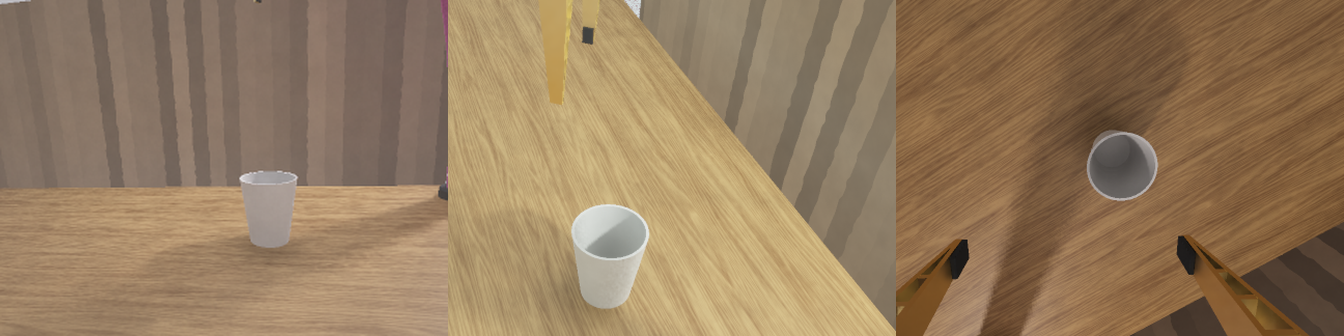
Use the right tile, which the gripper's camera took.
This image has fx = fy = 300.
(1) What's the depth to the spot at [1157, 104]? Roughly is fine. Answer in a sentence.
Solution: Its depth is about 451 mm.
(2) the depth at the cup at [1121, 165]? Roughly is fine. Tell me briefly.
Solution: Roughly 461 mm from the viewpoint.
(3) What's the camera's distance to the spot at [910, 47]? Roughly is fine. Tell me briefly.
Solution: Roughly 374 mm.
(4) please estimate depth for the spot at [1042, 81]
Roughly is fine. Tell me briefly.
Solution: 416 mm from the camera.
